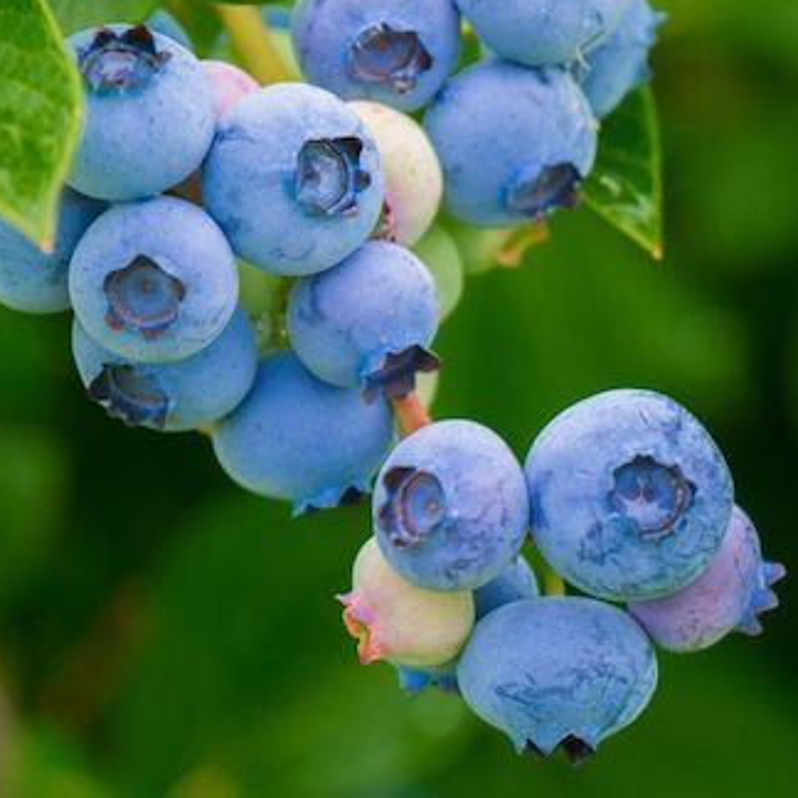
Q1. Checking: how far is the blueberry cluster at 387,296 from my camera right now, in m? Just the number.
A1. 0.250

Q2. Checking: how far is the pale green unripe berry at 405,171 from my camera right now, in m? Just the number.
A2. 0.260

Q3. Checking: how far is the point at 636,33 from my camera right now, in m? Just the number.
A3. 0.286

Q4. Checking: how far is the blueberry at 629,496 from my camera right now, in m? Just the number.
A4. 0.240

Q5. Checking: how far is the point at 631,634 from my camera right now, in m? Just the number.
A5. 0.248

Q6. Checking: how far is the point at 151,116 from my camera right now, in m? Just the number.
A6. 0.241

